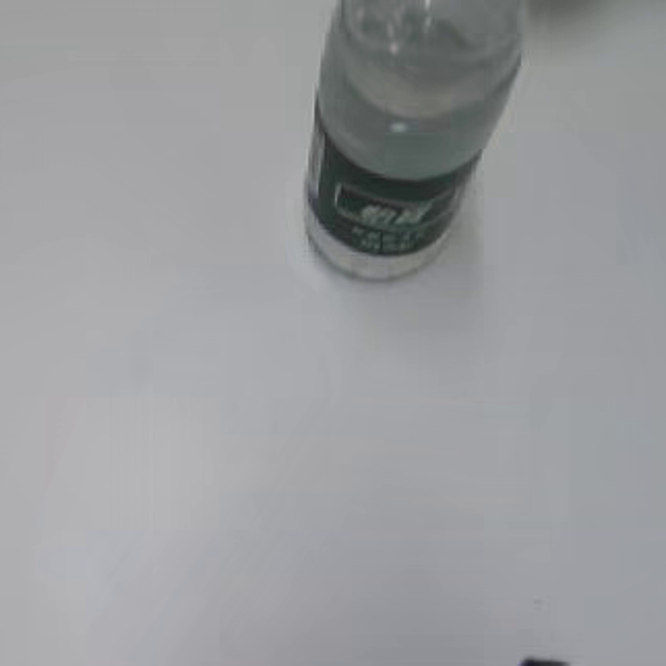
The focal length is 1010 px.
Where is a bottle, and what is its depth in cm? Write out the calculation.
Pixel: (418, 73)
Edge pixels: (316, 124), (484, 144)
Size in the image = √((484 − 316)² + (144 − 124)²) = 169 px
Real size ≈ 5.4 cm
Distance = focal length × real size / size in the image = 1010 × 5.4 / 169 = 32.3 cm
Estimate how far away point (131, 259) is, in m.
0.406
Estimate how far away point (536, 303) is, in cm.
39.8
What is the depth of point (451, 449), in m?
0.382
